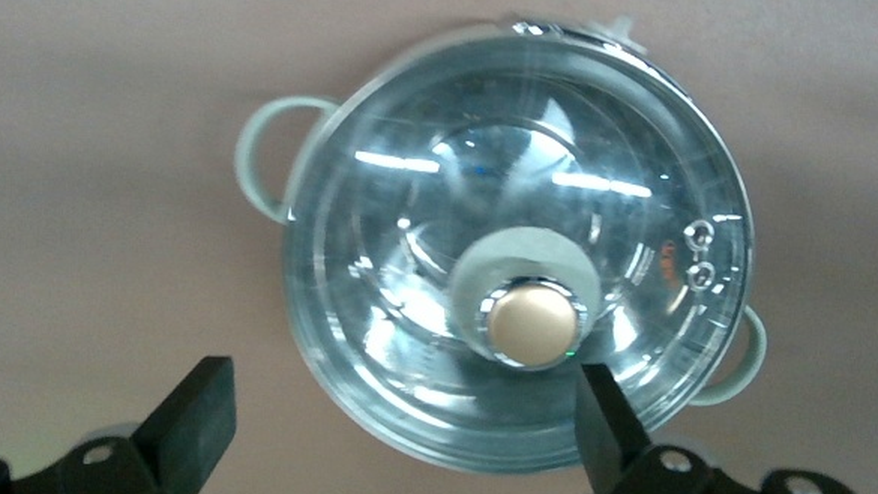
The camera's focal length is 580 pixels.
From the end effector fingertips to the lid knob it is 9.5 centimeters.
